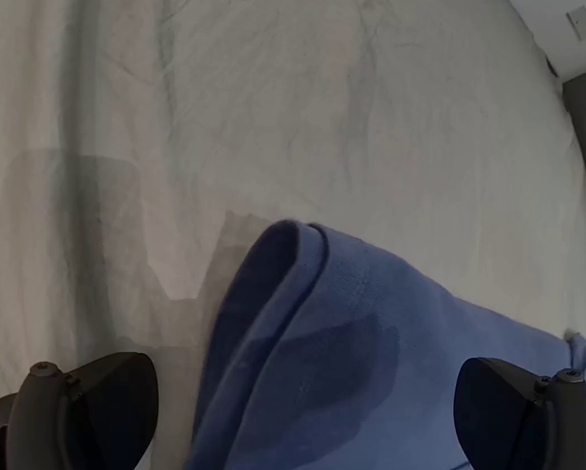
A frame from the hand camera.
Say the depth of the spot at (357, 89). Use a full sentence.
The distance from the camera to the spot at (357, 89) is 18 centimeters.
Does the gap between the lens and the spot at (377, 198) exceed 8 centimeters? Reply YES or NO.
YES.
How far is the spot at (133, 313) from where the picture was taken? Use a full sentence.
The spot at (133, 313) appears at a camera distance of 10 centimeters.
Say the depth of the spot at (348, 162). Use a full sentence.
The z-distance from the camera to the spot at (348, 162) is 16 centimeters.
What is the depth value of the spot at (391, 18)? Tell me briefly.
The scene depth at the spot at (391, 18) is 22 centimeters.
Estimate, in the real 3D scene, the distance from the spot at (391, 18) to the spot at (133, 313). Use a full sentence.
The Euclidean distance from the spot at (391, 18) to the spot at (133, 313) measures 28 centimeters.
